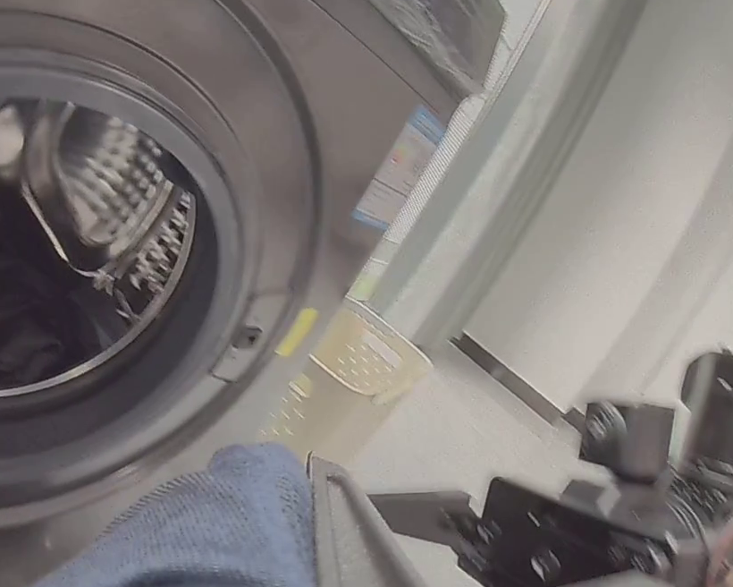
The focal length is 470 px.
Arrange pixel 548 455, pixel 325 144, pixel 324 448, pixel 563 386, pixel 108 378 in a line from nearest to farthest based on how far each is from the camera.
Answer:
pixel 325 144 → pixel 108 378 → pixel 324 448 → pixel 548 455 → pixel 563 386

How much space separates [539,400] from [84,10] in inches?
102.65

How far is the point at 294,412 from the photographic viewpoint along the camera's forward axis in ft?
2.407

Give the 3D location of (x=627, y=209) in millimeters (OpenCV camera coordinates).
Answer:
(1350, -386, 2242)

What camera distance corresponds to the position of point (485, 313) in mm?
2581

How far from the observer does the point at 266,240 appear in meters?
0.342

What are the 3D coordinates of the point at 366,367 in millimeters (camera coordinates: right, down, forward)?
(0, 168, 1072)

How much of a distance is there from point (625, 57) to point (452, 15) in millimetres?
2520

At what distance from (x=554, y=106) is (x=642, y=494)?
2.005 metres

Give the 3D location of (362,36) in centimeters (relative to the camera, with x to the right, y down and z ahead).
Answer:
(0.1, -16.5, 27.3)

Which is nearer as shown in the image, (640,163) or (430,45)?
(430,45)

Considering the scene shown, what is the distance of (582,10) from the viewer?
1.731 metres

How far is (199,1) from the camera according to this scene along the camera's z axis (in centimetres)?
19.4

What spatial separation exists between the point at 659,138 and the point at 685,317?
903 mm

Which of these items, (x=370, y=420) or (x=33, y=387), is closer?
(x=33, y=387)

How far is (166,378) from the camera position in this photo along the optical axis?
359 mm

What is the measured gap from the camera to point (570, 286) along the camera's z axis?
2.381m

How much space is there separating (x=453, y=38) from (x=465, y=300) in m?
2.050

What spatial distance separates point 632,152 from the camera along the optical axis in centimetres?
221.1

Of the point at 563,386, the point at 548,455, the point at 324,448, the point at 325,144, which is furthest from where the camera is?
the point at 563,386

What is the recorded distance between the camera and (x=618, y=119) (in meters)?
2.229

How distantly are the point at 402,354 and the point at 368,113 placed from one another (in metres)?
0.766

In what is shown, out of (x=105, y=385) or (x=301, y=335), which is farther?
(x=301, y=335)
